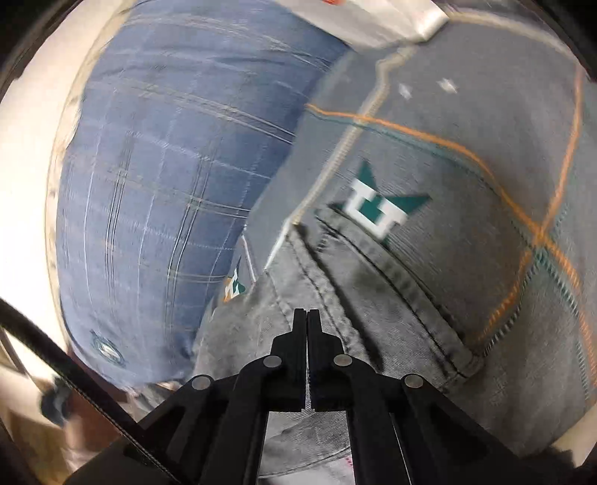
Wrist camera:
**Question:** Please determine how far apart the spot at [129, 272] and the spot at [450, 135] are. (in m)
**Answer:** 0.56

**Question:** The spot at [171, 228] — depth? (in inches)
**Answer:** 14

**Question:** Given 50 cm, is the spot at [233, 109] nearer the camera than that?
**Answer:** Yep.

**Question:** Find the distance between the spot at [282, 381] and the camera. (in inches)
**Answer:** 3

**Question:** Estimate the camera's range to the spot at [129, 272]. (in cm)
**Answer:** 38

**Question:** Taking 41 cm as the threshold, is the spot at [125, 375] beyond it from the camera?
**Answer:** Yep.

